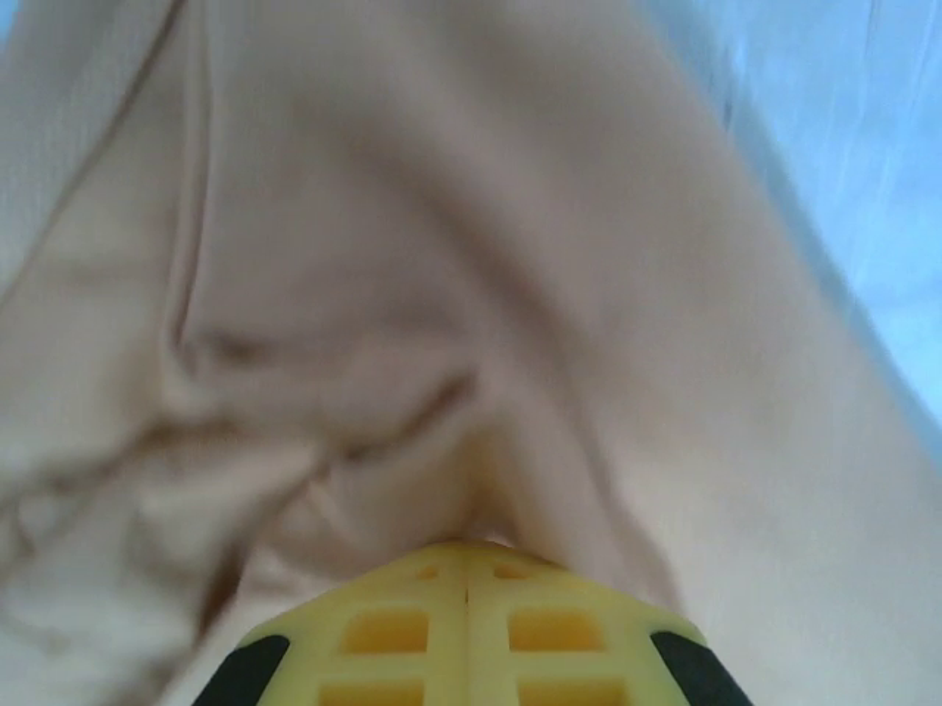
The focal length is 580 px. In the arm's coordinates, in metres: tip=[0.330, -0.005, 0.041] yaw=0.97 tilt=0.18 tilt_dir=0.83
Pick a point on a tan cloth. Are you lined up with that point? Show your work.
Tan cloth: pixel (398, 275)
Going straight down, the gripper lands at: (455, 522)
Gap right in the image ≈ -0.008 m
Gap up in the image ≈ 0.043 m
Image right, in the arm's axes = (cos(yaw), sin(yaw)) = (cos(0.97), sin(0.97)) = (0.565, 0.825)
Image up, in the arm's axes = (-sin(yaw), cos(yaw)) = (-0.825, 0.565)
Move = gap right × image right + gap up × image up = -0.008 × (0.565, 0.825) + 0.043 × (-0.825, 0.565) = (-0.040, 0.018) m
Goal = tip + move = (0.330, -0.005) + (-0.040, 0.018) = (0.290, 0.013) m
Distance to move = √((-0.040)² + 0.018²) = 0.044 m
Lined up (within 0.02 m)? 0.044 ≥ 0.02, so no
